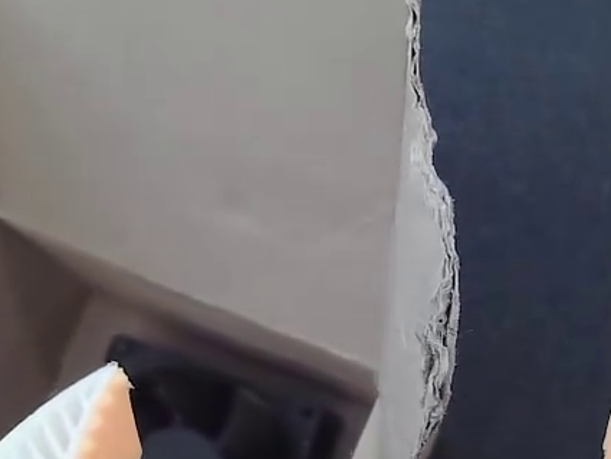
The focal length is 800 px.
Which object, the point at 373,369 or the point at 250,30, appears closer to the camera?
the point at 250,30

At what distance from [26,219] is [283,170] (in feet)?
0.402

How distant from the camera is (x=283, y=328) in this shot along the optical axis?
9.16 inches

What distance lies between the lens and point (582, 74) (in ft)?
1.103

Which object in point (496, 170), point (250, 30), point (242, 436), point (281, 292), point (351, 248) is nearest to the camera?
point (250, 30)

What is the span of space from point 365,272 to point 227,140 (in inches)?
1.90

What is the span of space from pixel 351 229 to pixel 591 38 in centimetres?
21.4

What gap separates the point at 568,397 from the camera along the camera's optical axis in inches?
11.06

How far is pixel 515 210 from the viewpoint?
1.043ft

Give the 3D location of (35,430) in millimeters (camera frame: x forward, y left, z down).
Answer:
(112, 42, 30)

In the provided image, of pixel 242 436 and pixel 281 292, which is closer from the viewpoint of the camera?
pixel 281 292

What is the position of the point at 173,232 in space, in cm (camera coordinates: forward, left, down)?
(22.9, 3.9, 0.1)

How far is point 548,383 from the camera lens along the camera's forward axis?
11.23 inches

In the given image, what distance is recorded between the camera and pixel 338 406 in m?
0.299

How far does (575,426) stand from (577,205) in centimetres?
9.2

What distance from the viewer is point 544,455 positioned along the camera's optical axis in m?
0.275

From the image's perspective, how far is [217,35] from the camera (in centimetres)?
17.5

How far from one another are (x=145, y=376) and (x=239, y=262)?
99 millimetres

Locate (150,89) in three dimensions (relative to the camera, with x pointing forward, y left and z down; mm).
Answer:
(197, 40, -36)

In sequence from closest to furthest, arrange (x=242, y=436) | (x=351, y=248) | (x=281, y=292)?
(x=351, y=248)
(x=281, y=292)
(x=242, y=436)

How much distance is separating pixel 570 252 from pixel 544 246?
1.1cm

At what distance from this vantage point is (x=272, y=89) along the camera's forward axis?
178 mm

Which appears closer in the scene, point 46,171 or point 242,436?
point 46,171
